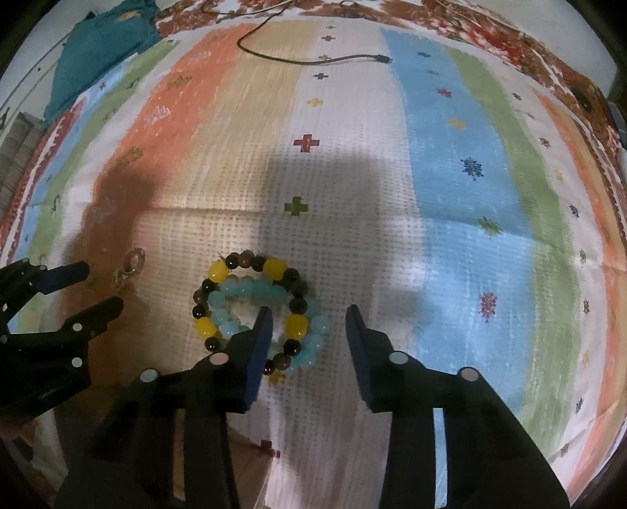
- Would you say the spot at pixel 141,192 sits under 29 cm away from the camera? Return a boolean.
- true
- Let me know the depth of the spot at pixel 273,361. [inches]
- ~4.7 in
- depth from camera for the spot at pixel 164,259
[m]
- ~0.152 m
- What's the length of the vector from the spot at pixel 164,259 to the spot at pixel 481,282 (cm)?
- ~22.6 cm
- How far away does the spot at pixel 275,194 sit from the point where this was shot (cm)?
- ~16.2 cm
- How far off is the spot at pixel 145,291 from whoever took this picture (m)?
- ~0.146 m
